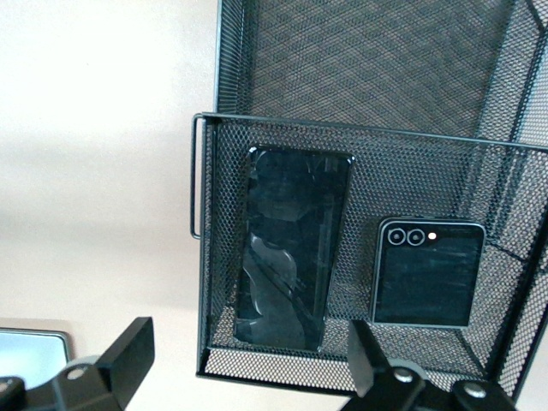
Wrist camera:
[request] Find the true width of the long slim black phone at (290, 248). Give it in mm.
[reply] Probably around 67 mm.
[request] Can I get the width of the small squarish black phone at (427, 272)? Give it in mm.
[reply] It's about 72 mm across.
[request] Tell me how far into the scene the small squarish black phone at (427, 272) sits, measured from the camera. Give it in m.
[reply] Looks like 0.233 m.
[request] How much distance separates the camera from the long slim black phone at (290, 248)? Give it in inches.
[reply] Maybe 9.7 in.
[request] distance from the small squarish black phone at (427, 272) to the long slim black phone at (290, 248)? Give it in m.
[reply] Around 0.098 m.
